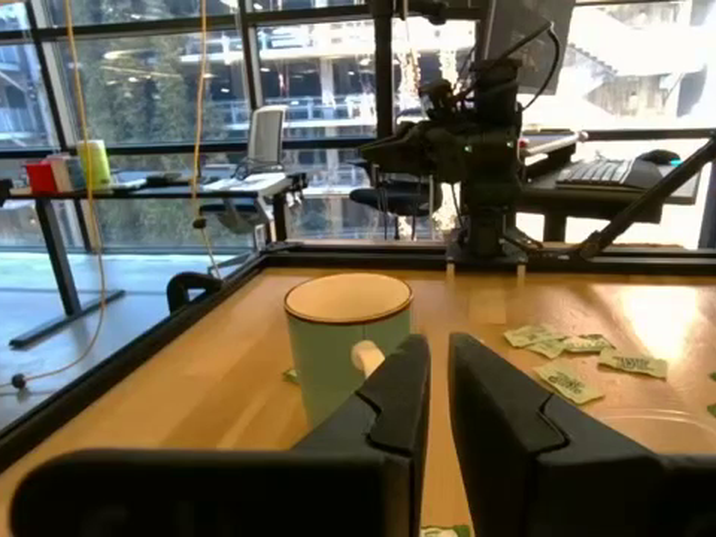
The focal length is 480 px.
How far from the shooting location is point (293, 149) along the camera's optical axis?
3.279 m

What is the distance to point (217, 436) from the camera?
399 mm

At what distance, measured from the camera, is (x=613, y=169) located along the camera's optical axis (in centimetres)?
111.7

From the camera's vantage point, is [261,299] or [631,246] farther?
[631,246]

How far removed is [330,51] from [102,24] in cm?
150.8

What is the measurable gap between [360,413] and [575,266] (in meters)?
0.731

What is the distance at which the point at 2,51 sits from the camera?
3412 millimetres

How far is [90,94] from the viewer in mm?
3380

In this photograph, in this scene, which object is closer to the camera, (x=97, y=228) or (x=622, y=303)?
(x=622, y=303)

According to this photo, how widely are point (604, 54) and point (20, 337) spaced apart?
3.473 metres

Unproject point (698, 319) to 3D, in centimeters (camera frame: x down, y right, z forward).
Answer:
(6.1, 40.2, 53.9)

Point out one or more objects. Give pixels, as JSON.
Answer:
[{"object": "handle", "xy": [372, 357]}]

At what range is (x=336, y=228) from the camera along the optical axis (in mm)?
3377

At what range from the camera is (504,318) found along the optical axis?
57.8 centimetres

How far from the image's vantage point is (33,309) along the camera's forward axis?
313.0cm

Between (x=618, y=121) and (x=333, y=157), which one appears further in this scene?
(x=333, y=157)

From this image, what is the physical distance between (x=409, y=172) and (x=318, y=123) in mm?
2714

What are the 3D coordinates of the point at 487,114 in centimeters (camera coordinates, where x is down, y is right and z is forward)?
(-20.2, 16.9, 62.1)
